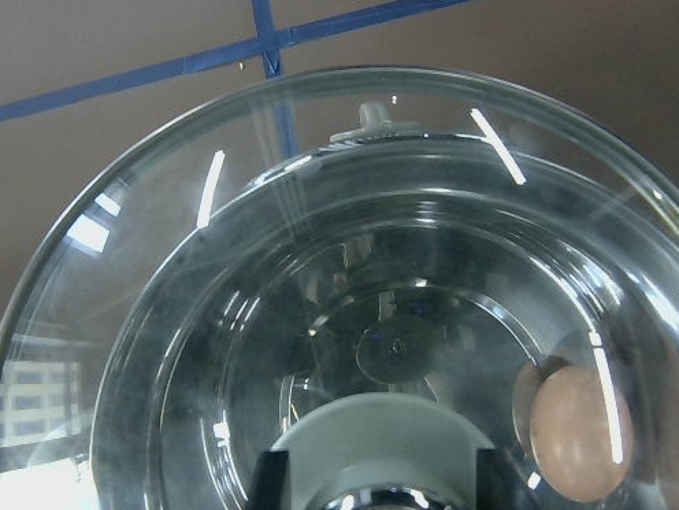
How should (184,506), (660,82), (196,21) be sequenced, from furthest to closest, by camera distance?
(196,21) → (660,82) → (184,506)

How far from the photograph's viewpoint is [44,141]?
1.220 ft

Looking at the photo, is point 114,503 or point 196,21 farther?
point 196,21

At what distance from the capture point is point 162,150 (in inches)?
7.88

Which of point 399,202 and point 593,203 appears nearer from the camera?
point 593,203

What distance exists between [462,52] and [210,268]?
19.1 centimetres

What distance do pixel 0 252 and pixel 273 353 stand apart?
19.5 centimetres

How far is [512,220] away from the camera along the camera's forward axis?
241mm

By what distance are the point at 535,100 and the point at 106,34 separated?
0.898 feet

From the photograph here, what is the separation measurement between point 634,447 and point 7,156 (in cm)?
36.2

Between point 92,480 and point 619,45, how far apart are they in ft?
1.06

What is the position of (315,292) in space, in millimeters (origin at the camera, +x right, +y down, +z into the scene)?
(-11, 17, 288)

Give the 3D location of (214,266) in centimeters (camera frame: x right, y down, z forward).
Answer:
(-4.9, 0.5, 24.7)

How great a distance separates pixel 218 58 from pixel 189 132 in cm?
17.7

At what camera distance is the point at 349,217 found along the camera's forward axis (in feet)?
0.84

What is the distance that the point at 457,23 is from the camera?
1.127 ft

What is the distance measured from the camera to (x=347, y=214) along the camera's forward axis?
0.25 metres

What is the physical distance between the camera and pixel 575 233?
224mm

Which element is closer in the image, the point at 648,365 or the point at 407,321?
the point at 648,365

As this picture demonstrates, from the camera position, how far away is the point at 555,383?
10.71 inches

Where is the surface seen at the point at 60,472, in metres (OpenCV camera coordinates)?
(-0.095, 0.074, 0.216)

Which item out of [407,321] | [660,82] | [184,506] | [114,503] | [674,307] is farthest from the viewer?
[660,82]

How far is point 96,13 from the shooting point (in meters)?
0.37
